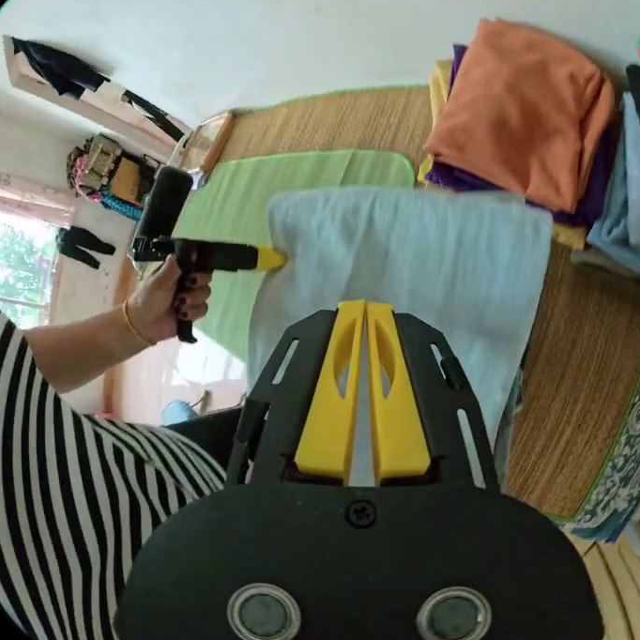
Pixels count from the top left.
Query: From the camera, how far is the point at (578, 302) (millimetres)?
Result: 209 mm.
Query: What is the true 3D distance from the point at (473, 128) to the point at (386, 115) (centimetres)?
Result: Around 28.3 cm.
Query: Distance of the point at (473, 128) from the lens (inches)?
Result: It's roughly 7.0 in from the lens.
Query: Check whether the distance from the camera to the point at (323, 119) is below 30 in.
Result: yep
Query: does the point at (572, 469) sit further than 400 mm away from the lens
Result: nope
